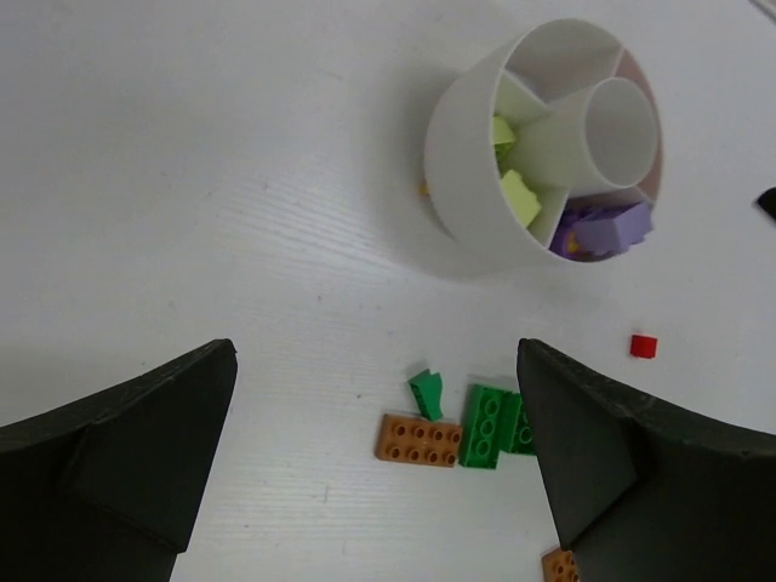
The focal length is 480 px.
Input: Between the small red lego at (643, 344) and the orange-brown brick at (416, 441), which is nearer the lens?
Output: the orange-brown brick
